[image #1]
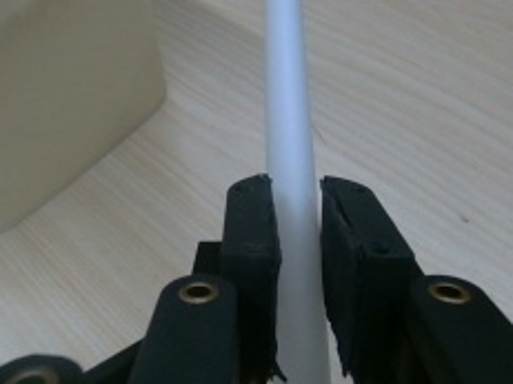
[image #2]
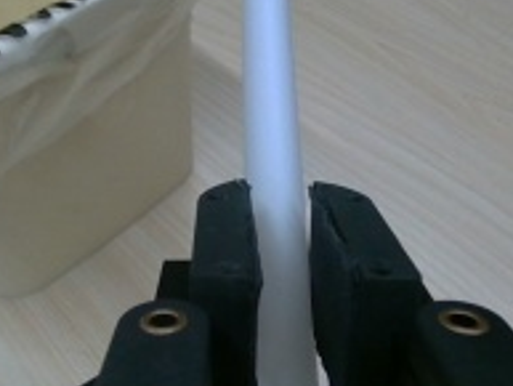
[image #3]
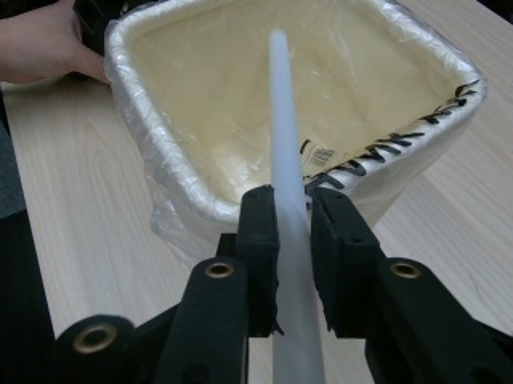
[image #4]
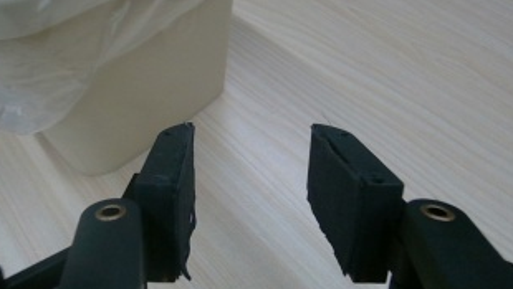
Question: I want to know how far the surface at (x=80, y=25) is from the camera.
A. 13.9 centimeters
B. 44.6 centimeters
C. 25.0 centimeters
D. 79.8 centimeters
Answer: A.

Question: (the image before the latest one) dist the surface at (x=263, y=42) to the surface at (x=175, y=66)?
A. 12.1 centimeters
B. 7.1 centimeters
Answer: B.

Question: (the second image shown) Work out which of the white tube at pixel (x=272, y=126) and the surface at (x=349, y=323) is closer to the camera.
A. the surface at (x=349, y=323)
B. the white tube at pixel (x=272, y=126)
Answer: A.

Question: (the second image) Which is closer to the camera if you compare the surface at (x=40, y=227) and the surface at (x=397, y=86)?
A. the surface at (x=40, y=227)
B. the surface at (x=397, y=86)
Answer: A.

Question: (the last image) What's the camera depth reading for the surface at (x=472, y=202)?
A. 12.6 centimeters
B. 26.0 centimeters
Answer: B.

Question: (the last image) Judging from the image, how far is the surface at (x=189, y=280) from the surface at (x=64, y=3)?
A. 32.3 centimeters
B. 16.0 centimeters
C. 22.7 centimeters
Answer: B.

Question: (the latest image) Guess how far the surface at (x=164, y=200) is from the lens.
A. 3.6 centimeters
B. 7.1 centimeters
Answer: B.

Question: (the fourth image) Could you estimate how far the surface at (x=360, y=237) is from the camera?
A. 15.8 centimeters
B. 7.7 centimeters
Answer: B.

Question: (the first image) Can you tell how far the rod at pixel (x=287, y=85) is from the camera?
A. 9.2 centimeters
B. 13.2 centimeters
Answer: B.

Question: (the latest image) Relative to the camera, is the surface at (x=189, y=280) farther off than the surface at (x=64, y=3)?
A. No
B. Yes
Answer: B.

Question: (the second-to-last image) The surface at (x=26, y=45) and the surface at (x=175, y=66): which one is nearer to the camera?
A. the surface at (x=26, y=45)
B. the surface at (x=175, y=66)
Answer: B.

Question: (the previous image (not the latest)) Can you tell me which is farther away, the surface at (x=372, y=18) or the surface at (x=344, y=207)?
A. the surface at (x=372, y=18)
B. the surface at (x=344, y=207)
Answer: A.

